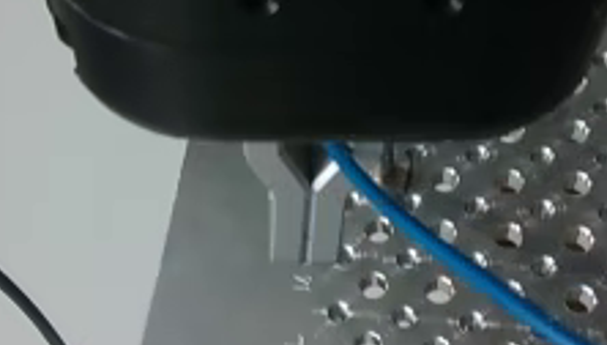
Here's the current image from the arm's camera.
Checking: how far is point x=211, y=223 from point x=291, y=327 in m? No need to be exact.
about 0.05 m
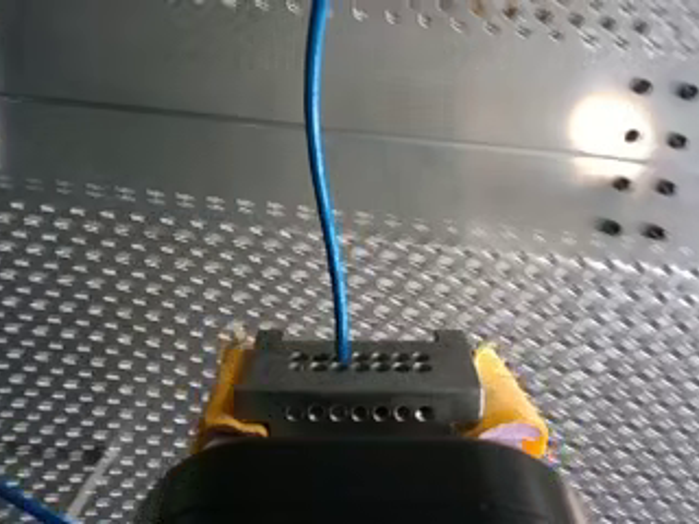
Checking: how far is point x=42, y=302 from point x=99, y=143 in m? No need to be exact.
about 0.12 m
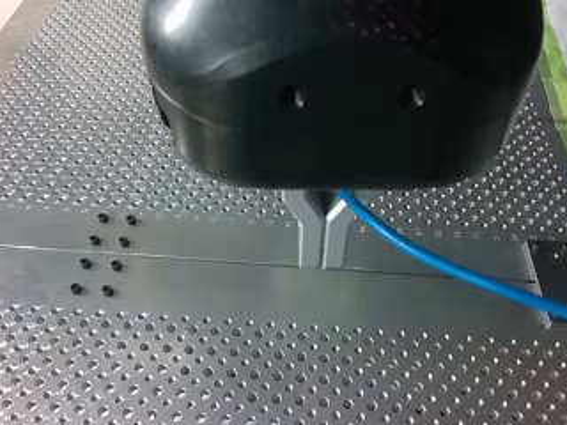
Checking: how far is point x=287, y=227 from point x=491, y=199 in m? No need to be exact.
about 0.23 m
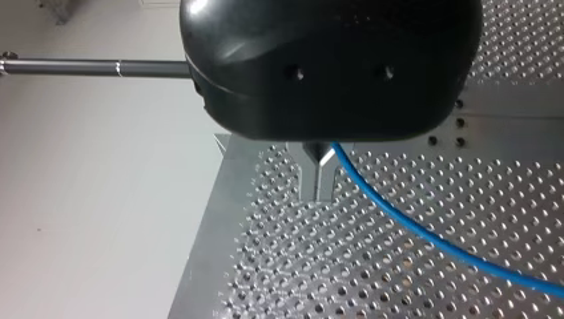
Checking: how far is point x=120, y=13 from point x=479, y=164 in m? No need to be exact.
about 2.02 m
